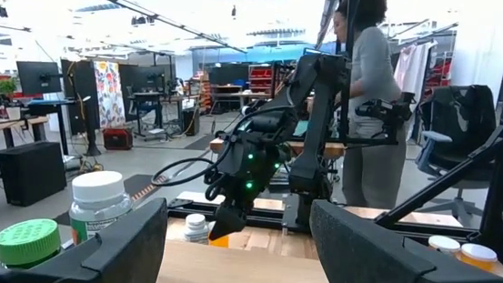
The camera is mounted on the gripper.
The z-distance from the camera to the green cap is 22.4cm.
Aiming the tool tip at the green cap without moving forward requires 15.7cm to the left and 7.8cm down.
